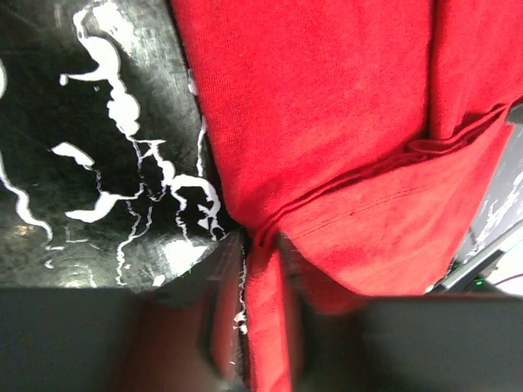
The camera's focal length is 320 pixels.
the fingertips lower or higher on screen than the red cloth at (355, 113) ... lower
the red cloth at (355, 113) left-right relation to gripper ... right
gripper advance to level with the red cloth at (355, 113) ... 4 cm
